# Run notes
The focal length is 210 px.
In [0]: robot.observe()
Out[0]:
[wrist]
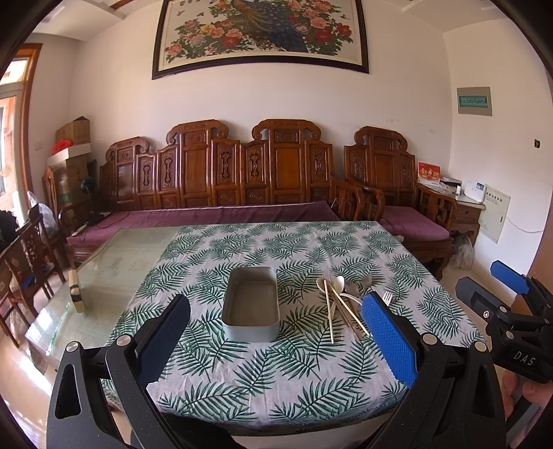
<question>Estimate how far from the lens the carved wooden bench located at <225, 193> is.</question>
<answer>1.55 meters</answer>
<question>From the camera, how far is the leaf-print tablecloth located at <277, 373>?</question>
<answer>0.34 meters</answer>
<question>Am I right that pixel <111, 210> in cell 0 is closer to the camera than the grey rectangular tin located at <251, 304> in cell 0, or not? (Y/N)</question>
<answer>N</answer>
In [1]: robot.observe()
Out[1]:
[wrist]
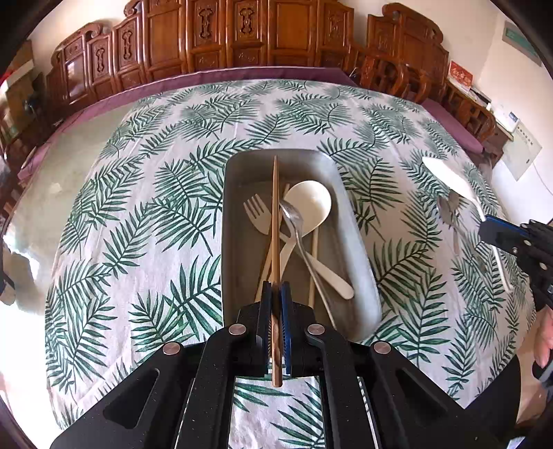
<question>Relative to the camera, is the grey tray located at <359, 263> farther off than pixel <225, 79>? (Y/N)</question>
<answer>N</answer>
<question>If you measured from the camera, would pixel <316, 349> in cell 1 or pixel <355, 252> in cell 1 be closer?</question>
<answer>Pixel <316, 349> in cell 1</answer>
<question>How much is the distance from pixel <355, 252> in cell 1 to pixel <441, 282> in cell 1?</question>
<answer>0.16 meters</answer>
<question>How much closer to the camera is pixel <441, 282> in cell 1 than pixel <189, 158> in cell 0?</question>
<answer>1.27 meters</answer>
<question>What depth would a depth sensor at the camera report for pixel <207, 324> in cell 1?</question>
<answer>0.18 meters</answer>
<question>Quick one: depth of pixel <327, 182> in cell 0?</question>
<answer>1.56 meters</answer>
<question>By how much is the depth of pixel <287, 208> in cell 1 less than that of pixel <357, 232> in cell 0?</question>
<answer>0.66 meters</answer>
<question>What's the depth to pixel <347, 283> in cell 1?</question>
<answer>0.20 meters</answer>
